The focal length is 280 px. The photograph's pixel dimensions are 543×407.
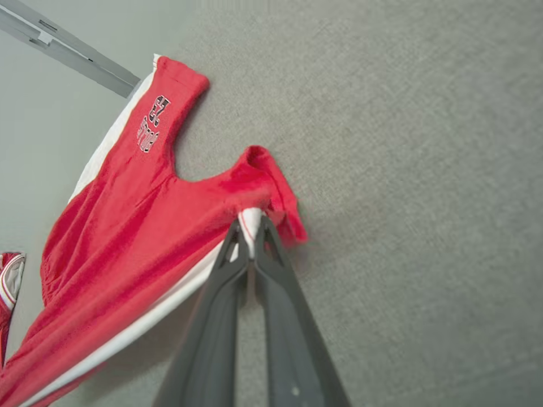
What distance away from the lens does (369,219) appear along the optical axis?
152mm

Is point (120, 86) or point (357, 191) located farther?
point (120, 86)

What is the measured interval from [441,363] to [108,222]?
28.8cm

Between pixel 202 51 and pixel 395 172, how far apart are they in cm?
24.4

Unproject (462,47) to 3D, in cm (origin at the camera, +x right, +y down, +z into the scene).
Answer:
(9.4, -7.7, 14.5)

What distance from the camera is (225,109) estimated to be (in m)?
0.235

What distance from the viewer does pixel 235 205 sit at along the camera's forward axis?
0.165 metres

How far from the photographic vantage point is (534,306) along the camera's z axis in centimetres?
11.6

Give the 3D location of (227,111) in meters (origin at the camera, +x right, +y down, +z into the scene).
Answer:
(-0.037, -0.078, 0.232)

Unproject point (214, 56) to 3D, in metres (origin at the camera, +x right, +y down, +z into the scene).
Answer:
(-0.056, -0.145, 0.270)

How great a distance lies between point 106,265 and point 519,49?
311 mm

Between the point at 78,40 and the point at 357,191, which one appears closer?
the point at 357,191

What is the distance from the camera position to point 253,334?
174mm

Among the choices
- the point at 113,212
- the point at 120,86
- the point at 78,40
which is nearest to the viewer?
the point at 113,212

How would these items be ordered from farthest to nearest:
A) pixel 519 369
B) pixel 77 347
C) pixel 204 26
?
1. pixel 204 26
2. pixel 77 347
3. pixel 519 369

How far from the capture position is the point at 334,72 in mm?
182

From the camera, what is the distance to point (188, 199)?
8.34 inches

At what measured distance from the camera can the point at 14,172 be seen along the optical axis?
2.578ft

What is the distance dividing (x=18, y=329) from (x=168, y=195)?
1.589 feet

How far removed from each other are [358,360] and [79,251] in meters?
0.286

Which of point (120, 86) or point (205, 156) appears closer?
point (205, 156)

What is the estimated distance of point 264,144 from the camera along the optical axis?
20.0 cm

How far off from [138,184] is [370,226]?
212 millimetres
